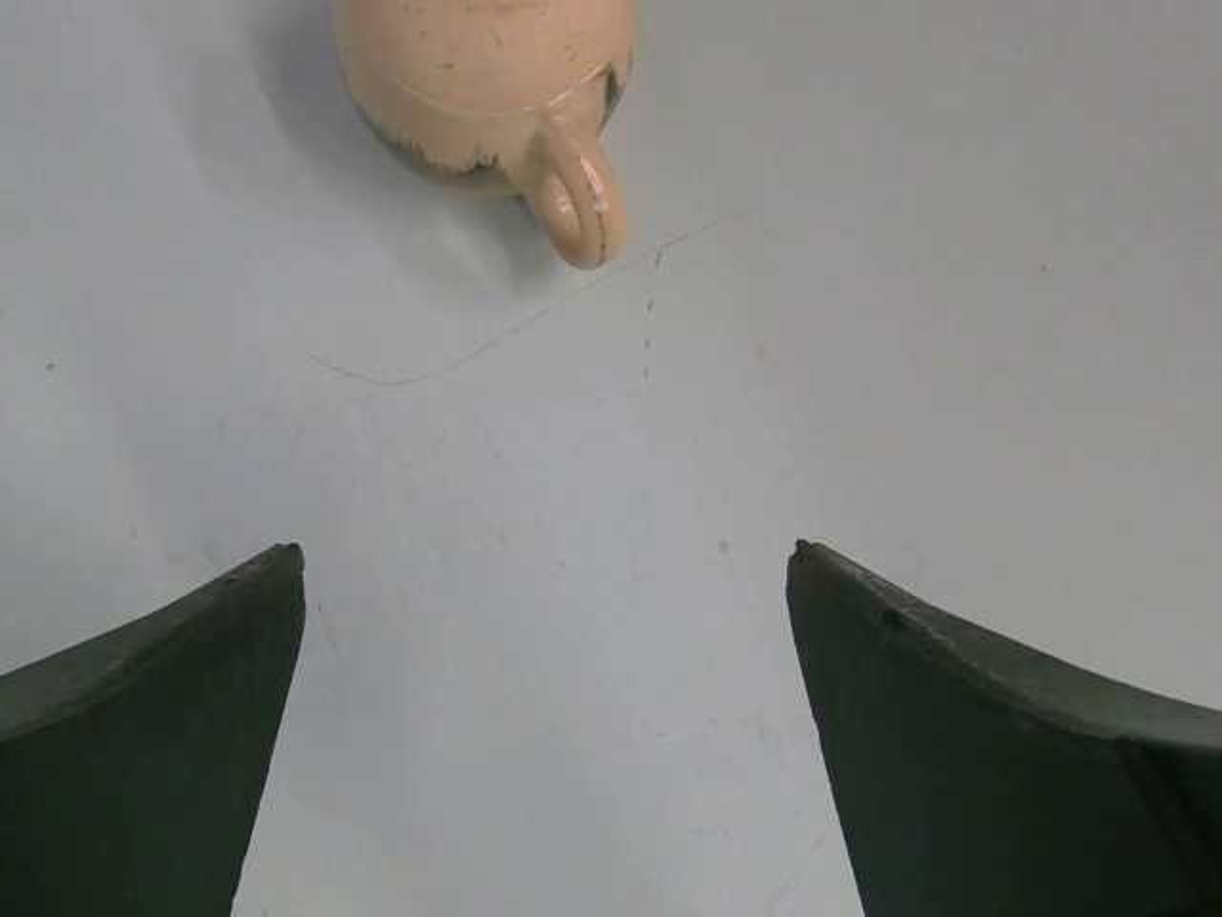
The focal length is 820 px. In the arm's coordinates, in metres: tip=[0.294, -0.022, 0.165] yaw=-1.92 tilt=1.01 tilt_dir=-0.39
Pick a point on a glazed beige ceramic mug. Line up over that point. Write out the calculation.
Glazed beige ceramic mug: pixel (485, 77)
Going straight down, the gripper lands at: (523, 569)
Gap right in the image ≈ -0.014 m
Gap up in the image ≈ 0.144 m
Image right, in the arm's axes = (cos(yaw), sin(yaw)) = (cos(-1.92), sin(-1.92)) = (-0.342, -0.940)
Image up, in the arm's axes = (-sin(yaw), cos(yaw)) = (0.940, -0.342)
Move = gap right · image right + gap up · image up = -0.014 · (-0.342, -0.940) + 0.144 · (0.940, -0.342) = (0.140, -0.036) m
Goal = tip + move = (0.294, -0.022) + (0.140, -0.036) = (0.434, -0.058) m
Distance to move = √(0.140² + (-0.036)²) = 0.145 m
Lined up before moving (within 0.02 m)? 0.145 ≥ 0.02, so no
